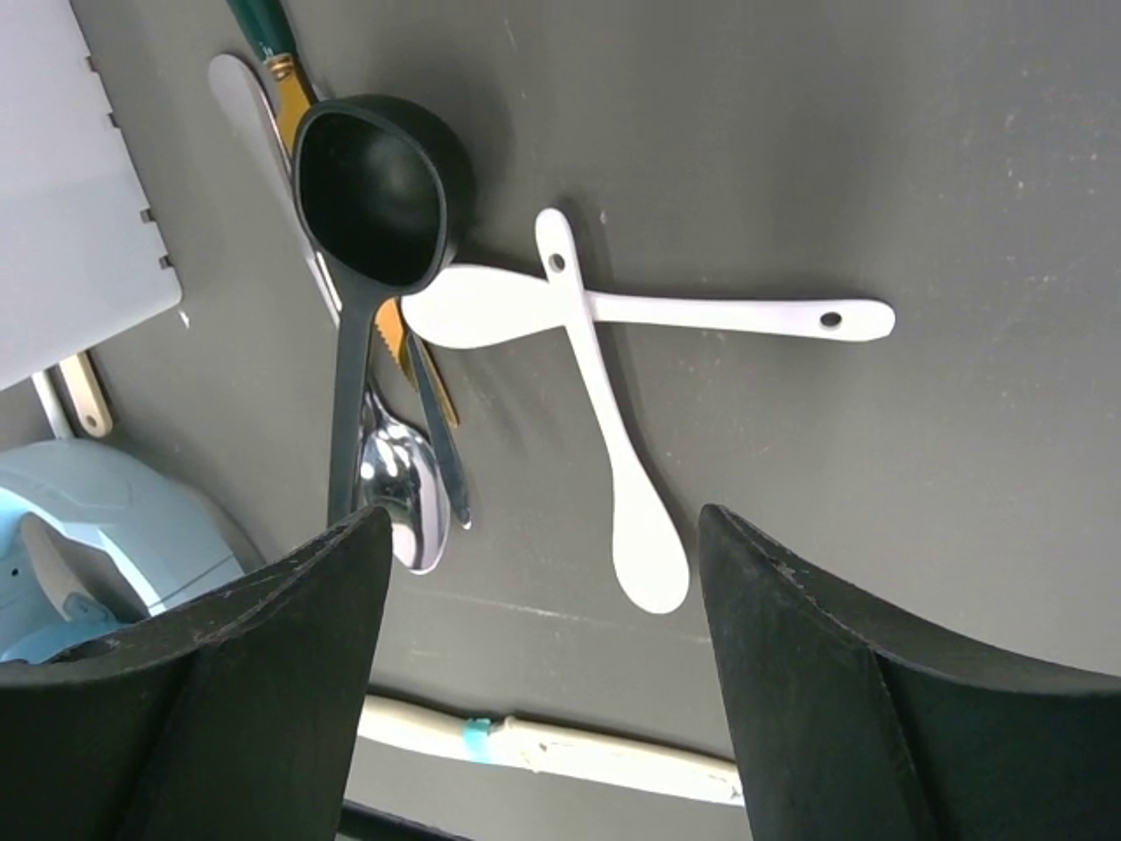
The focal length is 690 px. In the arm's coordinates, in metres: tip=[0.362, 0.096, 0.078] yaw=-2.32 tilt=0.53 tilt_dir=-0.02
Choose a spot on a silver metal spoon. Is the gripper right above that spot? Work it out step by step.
Silver metal spoon: at (398, 477)
Where the gripper would land: (619, 410)
Gap right in the picture: about -0.075 m
Gap up in the picture: about -0.038 m
Picture right, in the arm's axes = (cos(yaw), sin(yaw)) = (cos(-2.32), sin(-2.32)) = (-0.681, -0.732)
Picture up, in the arm's axes = (-sin(yaw), cos(yaw)) = (0.732, -0.681)
Move = gap right * picture right + gap up * picture up = -0.075 * (-0.681, -0.732) + (-0.038) * (0.732, -0.681) = (0.023, 0.081) m
Goal = tip + move = (0.362, 0.096) + (0.023, 0.081) = (0.385, 0.177) m
Distance to move = sqrt(0.023^2 + 0.081^2) = 0.084 m
Lined up (within 0.02 m)? 0.084 >= 0.02, so no
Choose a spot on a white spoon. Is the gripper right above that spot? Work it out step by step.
White spoon: at (652, 568)
Where the gripper would land: (619, 410)
Gap right in the picture: about 0.014 m
Gap up in the picture: about -0.053 m
Picture right, in the arm's axes = (cos(yaw), sin(yaw)) = (cos(-2.32), sin(-2.32)) = (-0.681, -0.732)
Picture up, in the arm's axes = (-sin(yaw), cos(yaw)) = (0.732, -0.681)
Move = gap right * picture right + gap up * picture up = 0.014 * (-0.681, -0.732) + (-0.053) * (0.732, -0.681) = (-0.048, 0.026) m
Goal = tip + move = (0.362, 0.096) + (-0.048, 0.026) = (0.314, 0.122) m
Distance to move = sqrt((-0.048)^2 + 0.026^2) = 0.055 m
Lined up (within 0.02 m)? 0.055 >= 0.02, so no
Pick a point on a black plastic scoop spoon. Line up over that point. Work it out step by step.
Black plastic scoop spoon: at (382, 179)
Where the gripper would land: (619, 410)
Gap right in the picture: about -0.064 m
Gap up in the picture: about 0.060 m
Picture right, in the arm's axes = (cos(yaw), sin(yaw)) = (cos(-2.32), sin(-2.32)) = (-0.681, -0.732)
Picture up, in the arm's axes = (-sin(yaw), cos(yaw)) = (0.732, -0.681)
Move = gap right * picture right + gap up * picture up = -0.064 * (-0.681, -0.732) + 0.060 * (0.732, -0.681) = (0.088, 0.006) m
Goal = tip + move = (0.362, 0.096) + (0.088, 0.006) = (0.450, 0.102) m
Distance to move = sqrt(0.088^2 + 0.006^2) = 0.088 m
Already lined up (within 0.02 m)? 0.088 >= 0.02, so no
